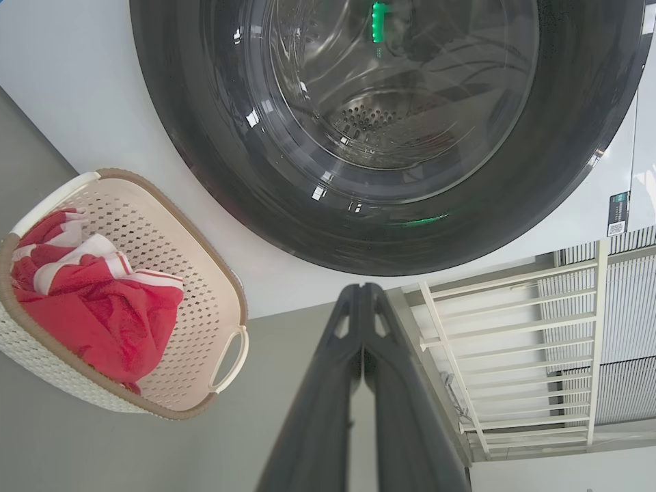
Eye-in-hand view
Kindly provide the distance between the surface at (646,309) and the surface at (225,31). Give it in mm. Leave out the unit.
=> 2303
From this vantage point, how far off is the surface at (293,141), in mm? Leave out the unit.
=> 437
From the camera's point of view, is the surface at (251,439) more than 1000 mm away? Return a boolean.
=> False
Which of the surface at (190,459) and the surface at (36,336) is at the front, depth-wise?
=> surface at (36,336)
